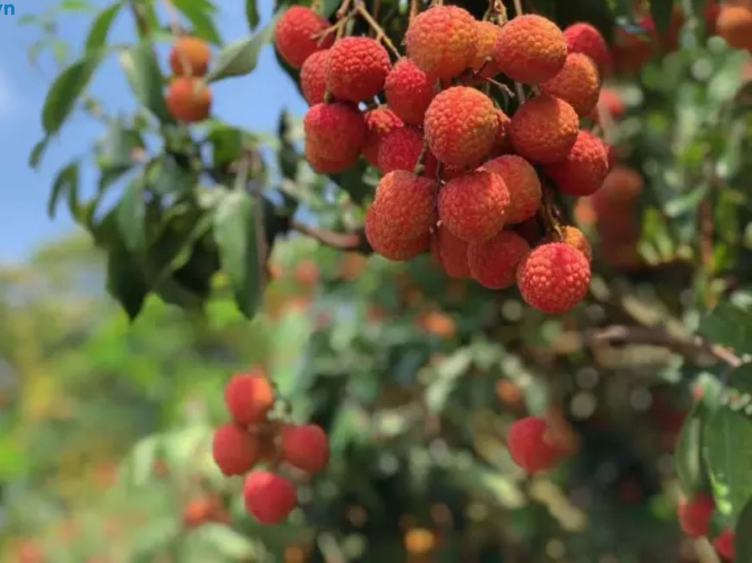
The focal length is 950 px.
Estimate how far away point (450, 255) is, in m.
0.544
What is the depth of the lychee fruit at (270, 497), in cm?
84.9
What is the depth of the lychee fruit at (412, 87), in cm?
53.7
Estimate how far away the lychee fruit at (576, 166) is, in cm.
54.6
